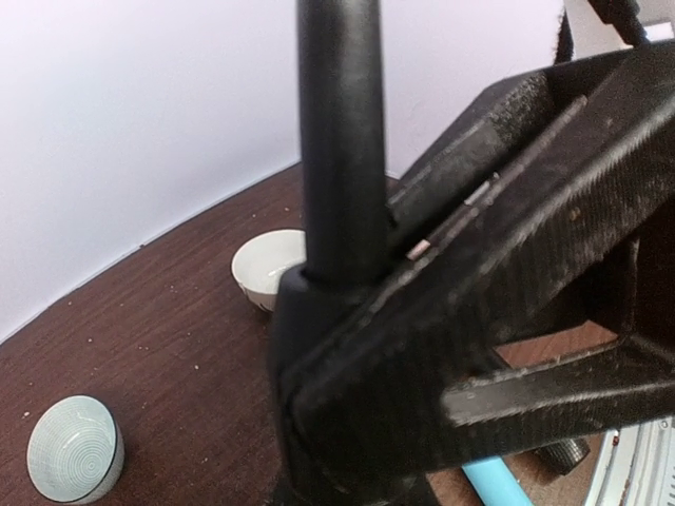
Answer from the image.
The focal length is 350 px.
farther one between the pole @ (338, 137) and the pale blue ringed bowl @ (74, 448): The pale blue ringed bowl
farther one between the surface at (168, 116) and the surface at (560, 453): The surface at (168, 116)
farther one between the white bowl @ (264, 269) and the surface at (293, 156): The surface at (293, 156)
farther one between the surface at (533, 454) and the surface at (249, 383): The surface at (249, 383)
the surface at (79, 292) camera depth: 46 cm
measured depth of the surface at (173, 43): 47 cm
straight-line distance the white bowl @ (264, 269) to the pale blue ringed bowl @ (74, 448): 31 cm
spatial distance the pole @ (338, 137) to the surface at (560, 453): 33 cm
